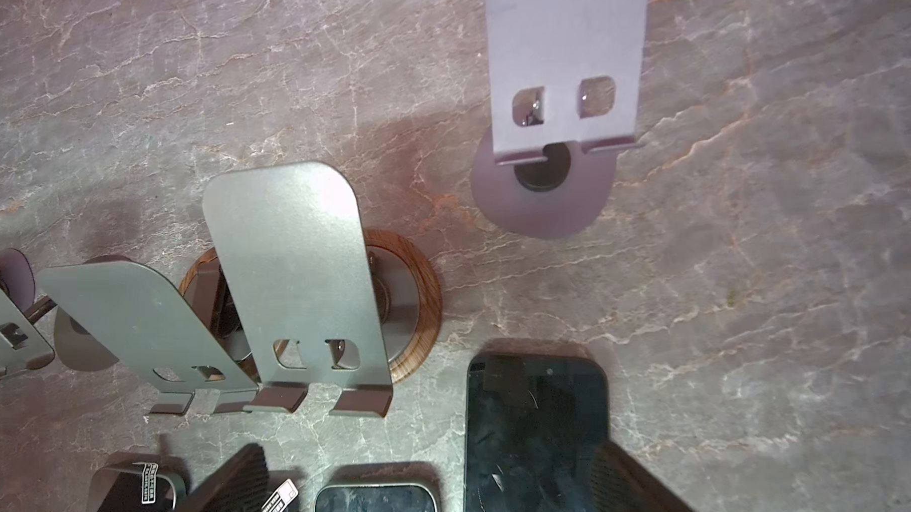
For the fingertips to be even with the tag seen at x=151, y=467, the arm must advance 7.9 centimetres.
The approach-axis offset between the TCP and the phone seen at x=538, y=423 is 6.1 centimetres.
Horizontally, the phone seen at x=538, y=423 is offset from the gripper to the right.
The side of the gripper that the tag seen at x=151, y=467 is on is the left.
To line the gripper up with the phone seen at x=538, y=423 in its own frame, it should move 6.1 centimetres right and 5.6 centimetres down.
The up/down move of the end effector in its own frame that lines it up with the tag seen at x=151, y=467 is 11.2 centimetres down.
